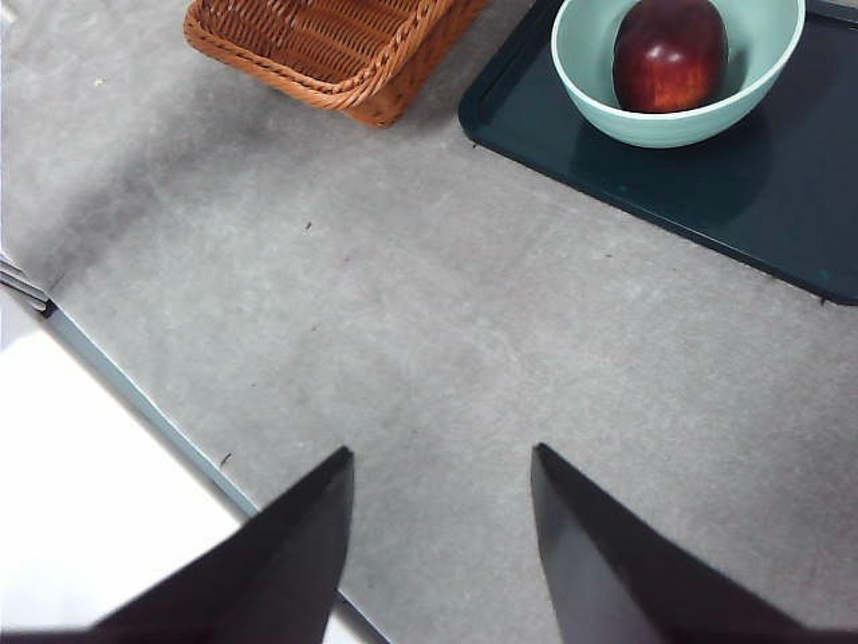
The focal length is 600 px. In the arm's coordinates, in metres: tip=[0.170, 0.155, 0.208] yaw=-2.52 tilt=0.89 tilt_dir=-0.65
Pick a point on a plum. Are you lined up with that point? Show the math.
Plum: pixel (668, 50)
Spot straight below the gripper: (577, 558)
Offset right in the picture ≈ 0.076 m
Offset up in the picture ≈ 0.227 m
Picture right, in the arm's axes = (cos(yaw), sin(yaw)) = (cos(-2.52), sin(-2.52)) = (-0.813, -0.582)
Picture up, in the arm's axes = (-sin(yaw), cos(yaw)) = (0.582, -0.813)
Move = offset right × picture right + offset up × picture up = 0.076 × (-0.813, -0.582) + 0.227 × (0.582, -0.813) = (0.070, -0.229) m
Goal = tip + move = (0.170, 0.155) + (0.070, -0.229) = (0.240, -0.074) m
Distance to move = √(0.070² + (-0.229)²) = 0.239 m
Lined up (within 0.02 m)? 0.239 ≥ 0.02, so no
